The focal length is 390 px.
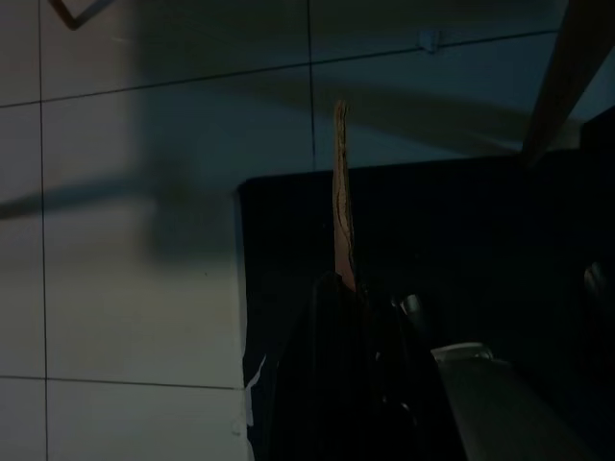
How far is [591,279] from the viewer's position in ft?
1.962

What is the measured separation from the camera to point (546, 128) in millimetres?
476

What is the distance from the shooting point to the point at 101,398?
32.28 inches

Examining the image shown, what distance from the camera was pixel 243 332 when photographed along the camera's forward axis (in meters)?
0.737

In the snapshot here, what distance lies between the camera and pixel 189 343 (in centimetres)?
76.4

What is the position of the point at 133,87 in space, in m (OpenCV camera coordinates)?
(-0.373, -0.301, 0.808)

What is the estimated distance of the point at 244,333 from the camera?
73.6cm

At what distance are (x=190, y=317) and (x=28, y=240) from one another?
433mm

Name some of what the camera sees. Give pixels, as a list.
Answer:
- thin brown cardboard strip (341, 191)

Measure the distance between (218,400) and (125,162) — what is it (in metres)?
0.518

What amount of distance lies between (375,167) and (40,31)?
791 mm

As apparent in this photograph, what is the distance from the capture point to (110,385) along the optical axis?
0.813m

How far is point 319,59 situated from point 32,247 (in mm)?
742

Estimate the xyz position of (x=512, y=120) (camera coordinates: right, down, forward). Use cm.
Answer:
(32.9, -18.2, 63.3)

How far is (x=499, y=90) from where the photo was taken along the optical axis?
0.640 meters
